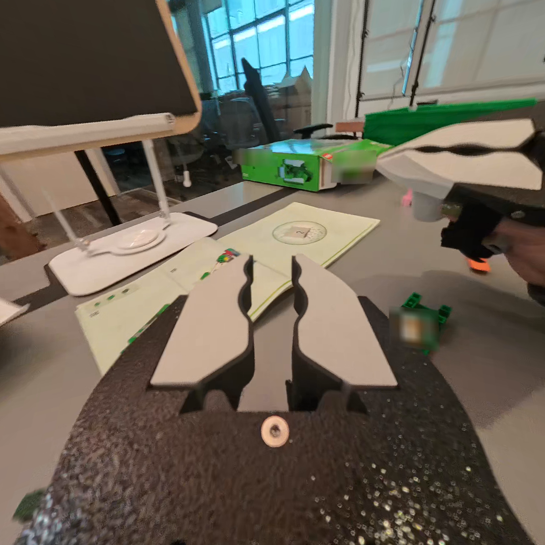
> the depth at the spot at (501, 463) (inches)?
About 4.9 inches.
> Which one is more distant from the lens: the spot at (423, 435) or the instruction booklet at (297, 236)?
the instruction booklet at (297, 236)
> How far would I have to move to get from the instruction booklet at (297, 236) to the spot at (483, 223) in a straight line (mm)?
I'd say 225 millimetres.
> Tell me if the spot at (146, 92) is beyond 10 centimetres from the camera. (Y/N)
Y.
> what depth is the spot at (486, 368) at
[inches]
Maybe 6.6 inches.
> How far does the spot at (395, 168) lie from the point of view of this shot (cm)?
16.8 centimetres, roughly.
